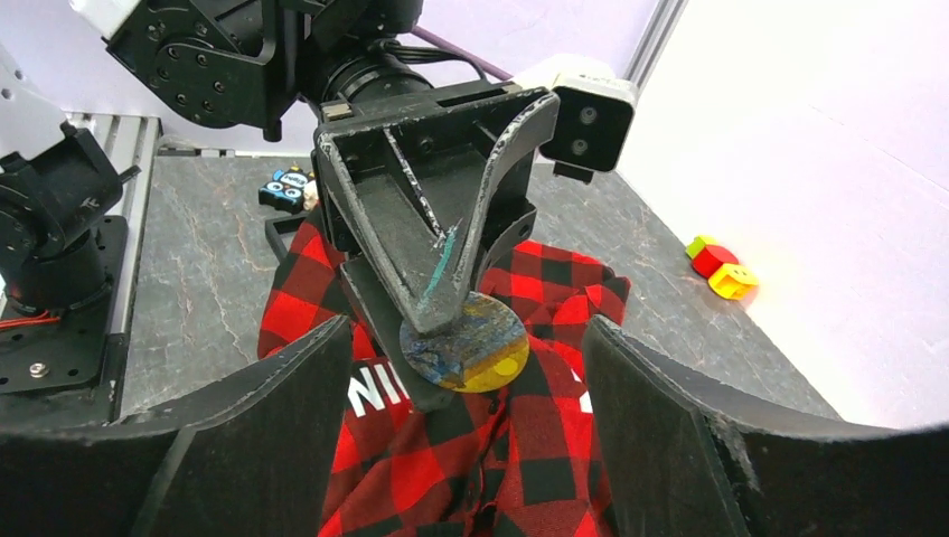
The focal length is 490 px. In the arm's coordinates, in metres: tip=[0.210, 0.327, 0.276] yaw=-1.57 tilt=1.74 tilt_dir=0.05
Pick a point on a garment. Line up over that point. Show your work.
Garment: pixel (486, 467)
Going straight down, the gripper lands at: (455, 353)
Offset right in the picture ~ 0.055 m
Offset up in the picture ~ 0.042 m (measured parallel to the ground, though from here the point appears below the landing spot)
Picture right, in the arm's axes = (cos(yaw), sin(yaw)) = (cos(-1.57), sin(-1.57)) = (0.001, -1.000)
Picture up, in the arm's axes = (-sin(yaw), cos(yaw)) = (1.000, 0.001)
Move = offset right * picture right + offset up * picture up = 0.055 * (0.001, -1.000) + 0.042 * (1.000, 0.001) = (0.042, -0.055) m
New position = tip + move = (0.210, 0.327) + (0.042, -0.055) = (0.252, 0.272) m
Length of the move = sqrt(0.042**2 + (-0.055)**2) = 0.069 m
Lined up before moving (within 0.02 m)? 0.069 >= 0.02, so no
